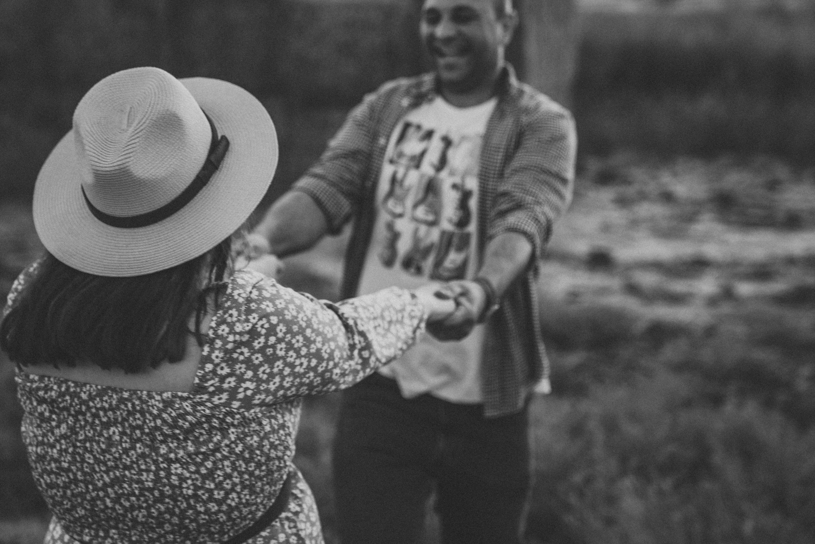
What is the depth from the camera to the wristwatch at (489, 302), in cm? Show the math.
Edges: (479, 276), (484, 322)
Physical size across the view ~ 7.8 cm
Size in pixels = sqrt((484 - 479)**2 + (322 - 276)**2) = 46 px
Focal length ~ 1380 px
Distance from the camera = focal length * physical size / size in pixels = 1380 * 7.8 / 46 = 234.0 cm
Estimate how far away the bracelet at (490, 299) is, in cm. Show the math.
Edges: (479, 276), (483, 322)
Physical size across the view ~ 7.9 cm
Size in pixels = sqrt((483 - 479)**2 + (322 - 276)**2) = 46 px
Distance from the camera = focal length * physical size / size in pixels = 1380 * 7.9 / 46 = 237.0 cm
